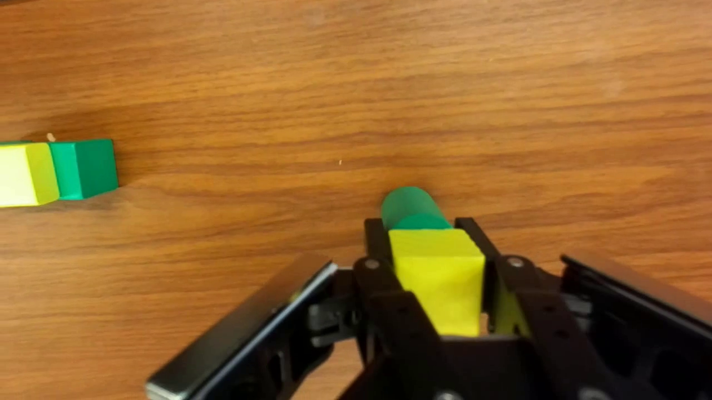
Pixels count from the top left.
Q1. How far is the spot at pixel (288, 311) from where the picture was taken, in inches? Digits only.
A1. 4.0

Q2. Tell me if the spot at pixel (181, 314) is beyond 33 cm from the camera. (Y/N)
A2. N

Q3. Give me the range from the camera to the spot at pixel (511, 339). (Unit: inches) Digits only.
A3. 3.7

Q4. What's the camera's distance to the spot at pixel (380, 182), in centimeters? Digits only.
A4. 22.7

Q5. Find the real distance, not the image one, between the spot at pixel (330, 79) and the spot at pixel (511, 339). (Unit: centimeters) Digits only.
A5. 16.5

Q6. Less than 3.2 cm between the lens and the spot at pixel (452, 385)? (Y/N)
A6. N

